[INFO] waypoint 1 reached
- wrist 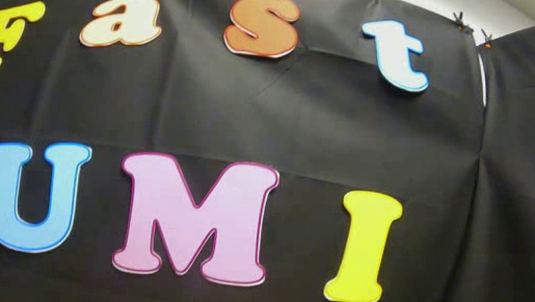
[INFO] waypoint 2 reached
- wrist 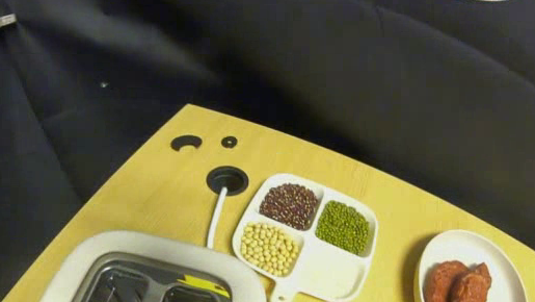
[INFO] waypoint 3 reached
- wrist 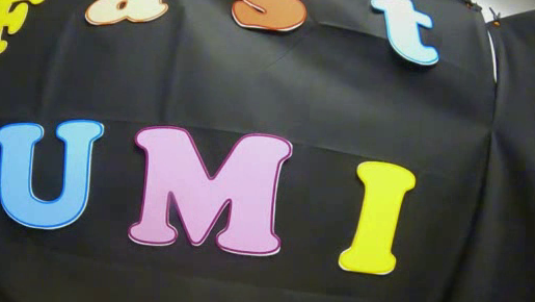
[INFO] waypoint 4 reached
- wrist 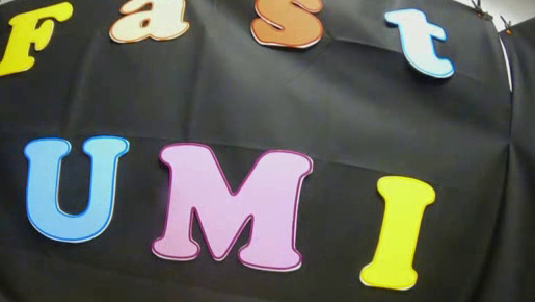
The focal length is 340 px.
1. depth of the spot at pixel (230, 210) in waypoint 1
Looking through the camera, the spot at pixel (230, 210) in waypoint 1 is about 30.7 inches away.
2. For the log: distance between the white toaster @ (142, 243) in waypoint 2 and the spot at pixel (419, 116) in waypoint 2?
The distance of the white toaster @ (142, 243) in waypoint 2 from the spot at pixel (419, 116) in waypoint 2 is about 18.2 inches.
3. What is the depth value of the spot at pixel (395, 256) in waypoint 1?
The camera depth at the spot at pixel (395, 256) in waypoint 1 is 31.9 inches.
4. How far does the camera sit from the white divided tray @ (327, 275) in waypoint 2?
The camera sees the white divided tray @ (327, 275) in waypoint 2 at a depth of 14.0 inches.
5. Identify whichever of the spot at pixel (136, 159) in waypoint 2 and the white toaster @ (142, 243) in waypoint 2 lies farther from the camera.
Between the spot at pixel (136, 159) in waypoint 2 and the white toaster @ (142, 243) in waypoint 2, the more distant from the lens is the spot at pixel (136, 159) in waypoint 2.
